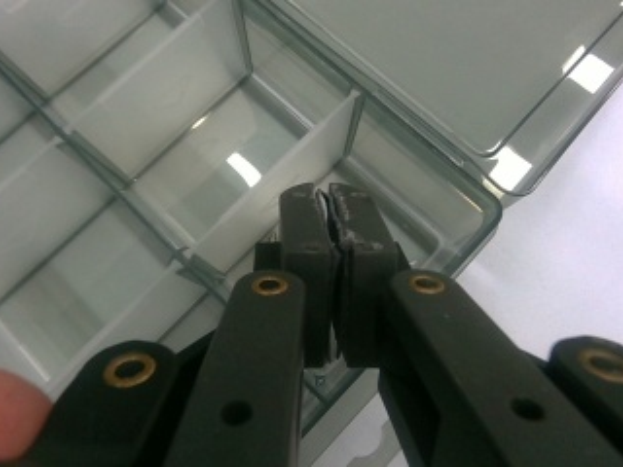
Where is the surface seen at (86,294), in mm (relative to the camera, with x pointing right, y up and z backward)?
(-76, -21, -138)

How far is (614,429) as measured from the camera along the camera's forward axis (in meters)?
0.051

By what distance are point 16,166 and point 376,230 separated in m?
0.136

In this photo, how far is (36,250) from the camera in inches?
5.19

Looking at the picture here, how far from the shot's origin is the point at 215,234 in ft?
0.336

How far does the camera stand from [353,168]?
149mm

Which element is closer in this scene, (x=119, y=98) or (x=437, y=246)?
(x=119, y=98)

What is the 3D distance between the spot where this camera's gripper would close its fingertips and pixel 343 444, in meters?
0.062

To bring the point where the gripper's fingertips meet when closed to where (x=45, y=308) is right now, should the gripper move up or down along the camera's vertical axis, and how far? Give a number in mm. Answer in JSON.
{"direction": "down", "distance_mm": 19}

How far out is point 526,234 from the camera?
14.7cm

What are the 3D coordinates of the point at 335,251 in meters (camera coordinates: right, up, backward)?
(0.005, -0.004, -0.088)

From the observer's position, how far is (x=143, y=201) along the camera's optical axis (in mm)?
145

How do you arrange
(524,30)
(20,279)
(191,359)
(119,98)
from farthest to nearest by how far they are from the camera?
1. (524,30)
2. (20,279)
3. (119,98)
4. (191,359)

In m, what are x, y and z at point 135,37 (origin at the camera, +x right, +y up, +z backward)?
(-0.068, 0.076, -0.160)

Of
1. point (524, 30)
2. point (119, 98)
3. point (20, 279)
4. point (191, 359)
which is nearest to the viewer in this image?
point (191, 359)

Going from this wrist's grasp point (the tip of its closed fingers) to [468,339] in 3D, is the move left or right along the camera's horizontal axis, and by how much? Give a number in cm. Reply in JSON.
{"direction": "right", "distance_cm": 1.9}

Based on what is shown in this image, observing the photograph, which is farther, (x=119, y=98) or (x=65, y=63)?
(x=65, y=63)

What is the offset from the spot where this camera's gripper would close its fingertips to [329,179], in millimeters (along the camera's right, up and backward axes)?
(3, 25, -35)

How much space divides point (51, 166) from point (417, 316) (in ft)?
0.342

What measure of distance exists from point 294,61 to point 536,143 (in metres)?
0.092

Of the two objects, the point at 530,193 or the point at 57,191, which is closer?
the point at 57,191

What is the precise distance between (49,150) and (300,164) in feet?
0.218

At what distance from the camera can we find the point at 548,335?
13.9 cm

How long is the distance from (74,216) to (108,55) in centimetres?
6.7

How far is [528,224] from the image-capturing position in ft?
0.485

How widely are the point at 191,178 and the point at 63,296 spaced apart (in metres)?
0.059

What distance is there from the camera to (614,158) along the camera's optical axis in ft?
0.504
